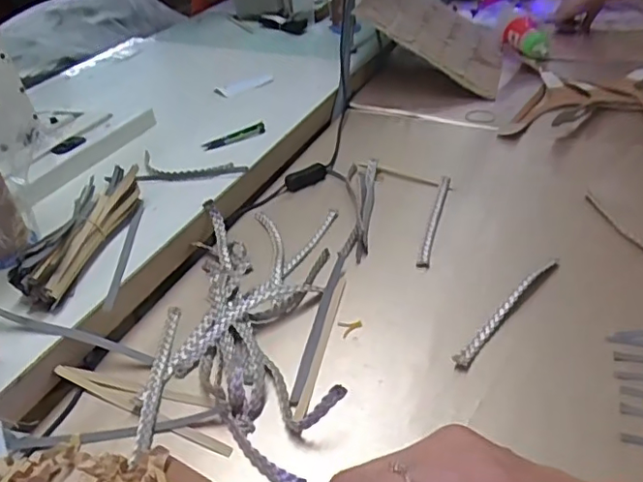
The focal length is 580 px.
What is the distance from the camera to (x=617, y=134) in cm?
85.2

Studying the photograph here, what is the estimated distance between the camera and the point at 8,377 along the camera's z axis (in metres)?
0.49

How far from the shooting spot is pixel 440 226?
0.69m

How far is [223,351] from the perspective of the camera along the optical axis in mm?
534

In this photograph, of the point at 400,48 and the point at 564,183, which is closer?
the point at 564,183

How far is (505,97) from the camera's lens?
39.56 inches

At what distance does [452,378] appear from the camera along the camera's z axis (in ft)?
1.68

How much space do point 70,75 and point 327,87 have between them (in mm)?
489

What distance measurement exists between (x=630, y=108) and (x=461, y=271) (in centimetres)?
50.5

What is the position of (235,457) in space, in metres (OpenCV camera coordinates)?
(-0.069, 0.173, 0.458)

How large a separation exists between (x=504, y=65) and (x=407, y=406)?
0.82 meters

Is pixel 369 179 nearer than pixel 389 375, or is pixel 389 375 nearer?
pixel 389 375

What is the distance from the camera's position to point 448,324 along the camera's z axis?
0.58 m

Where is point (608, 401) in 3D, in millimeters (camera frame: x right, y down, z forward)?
(236, 132, 490)

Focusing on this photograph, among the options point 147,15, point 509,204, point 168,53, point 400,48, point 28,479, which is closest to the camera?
point 28,479

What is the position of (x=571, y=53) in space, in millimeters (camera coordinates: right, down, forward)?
(465, -349, 1100)

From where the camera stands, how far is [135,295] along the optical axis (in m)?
0.59

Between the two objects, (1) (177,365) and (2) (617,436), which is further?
(1) (177,365)

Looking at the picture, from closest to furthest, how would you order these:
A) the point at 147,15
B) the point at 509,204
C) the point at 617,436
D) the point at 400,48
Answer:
the point at 617,436
the point at 509,204
the point at 400,48
the point at 147,15

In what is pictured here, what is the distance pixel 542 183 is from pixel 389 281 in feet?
0.88

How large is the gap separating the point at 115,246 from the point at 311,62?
0.52m

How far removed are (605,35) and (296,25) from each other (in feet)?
2.08

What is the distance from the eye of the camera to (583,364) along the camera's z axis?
51.9 centimetres
